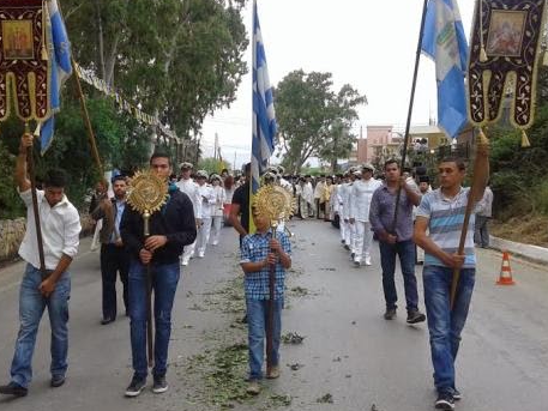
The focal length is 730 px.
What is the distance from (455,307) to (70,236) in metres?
3.10

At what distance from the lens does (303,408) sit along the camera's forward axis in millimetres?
5491

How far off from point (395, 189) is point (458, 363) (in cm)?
283

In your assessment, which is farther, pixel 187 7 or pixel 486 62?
pixel 187 7

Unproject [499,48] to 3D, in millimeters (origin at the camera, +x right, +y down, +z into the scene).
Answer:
(1943, -1355, 6333)

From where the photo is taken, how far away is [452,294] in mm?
5631

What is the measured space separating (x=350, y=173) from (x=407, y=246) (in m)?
10.1

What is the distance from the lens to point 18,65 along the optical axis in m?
6.70

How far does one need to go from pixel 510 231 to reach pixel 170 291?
54.5 feet

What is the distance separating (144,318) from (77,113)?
15.2 meters

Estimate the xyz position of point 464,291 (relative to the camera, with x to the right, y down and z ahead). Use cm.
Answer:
(146, 66, 571)

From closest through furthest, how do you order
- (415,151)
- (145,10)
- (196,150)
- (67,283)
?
(67,283) < (145,10) < (415,151) < (196,150)

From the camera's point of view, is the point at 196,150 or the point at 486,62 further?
the point at 196,150

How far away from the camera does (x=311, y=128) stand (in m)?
71.2

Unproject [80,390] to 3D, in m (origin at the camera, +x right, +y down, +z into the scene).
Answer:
(-1.55, 1.48, 5.92)

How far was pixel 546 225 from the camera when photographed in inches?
760

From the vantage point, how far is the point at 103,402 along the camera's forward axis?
18.4 ft

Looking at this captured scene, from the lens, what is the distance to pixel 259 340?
19.7ft

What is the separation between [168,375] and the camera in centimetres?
631

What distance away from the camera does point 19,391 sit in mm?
5660

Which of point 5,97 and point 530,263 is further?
point 530,263

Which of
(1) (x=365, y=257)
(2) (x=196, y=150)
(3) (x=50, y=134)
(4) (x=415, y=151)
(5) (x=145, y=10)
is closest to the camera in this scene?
(3) (x=50, y=134)

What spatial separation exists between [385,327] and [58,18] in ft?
16.0
